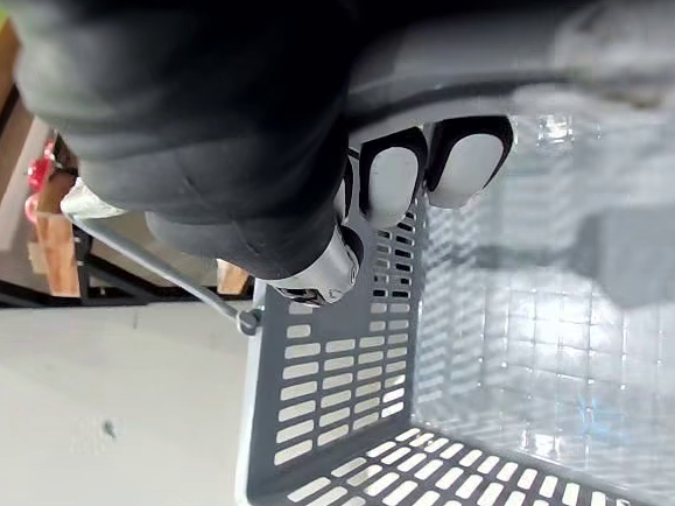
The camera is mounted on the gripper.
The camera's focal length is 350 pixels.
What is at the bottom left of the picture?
A plain, pale, whitish surface is at the bottom left.
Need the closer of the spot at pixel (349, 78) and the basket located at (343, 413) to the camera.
The spot at pixel (349, 78)
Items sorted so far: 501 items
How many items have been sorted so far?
So far, 501 items have been sorted.
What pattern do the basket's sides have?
They have rows of rounded rectangular slots.
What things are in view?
A grey plastic basket with a thin handle, a black gripper with pale finger pads, a pale surface, and some blurry brown and red items are in view.
